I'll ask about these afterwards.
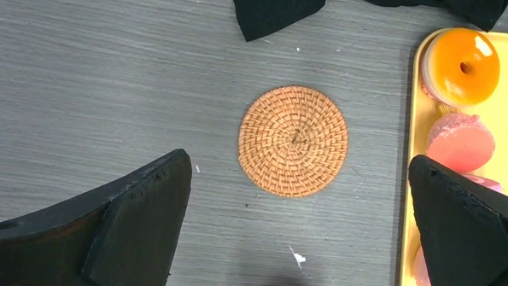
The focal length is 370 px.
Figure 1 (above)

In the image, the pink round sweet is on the right.
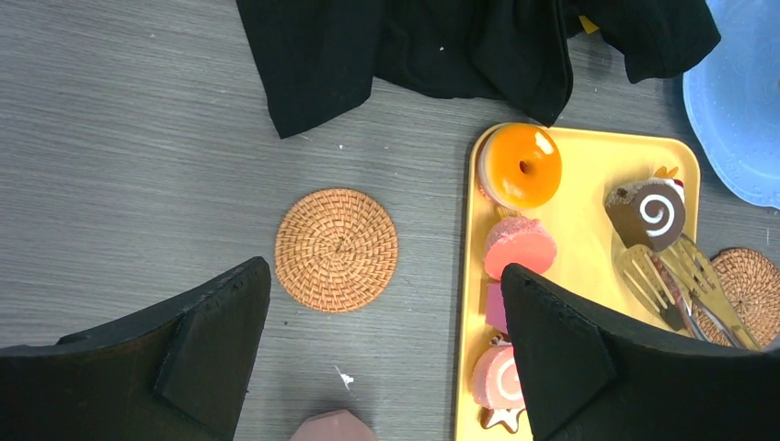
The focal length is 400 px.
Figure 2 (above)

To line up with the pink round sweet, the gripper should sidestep right.
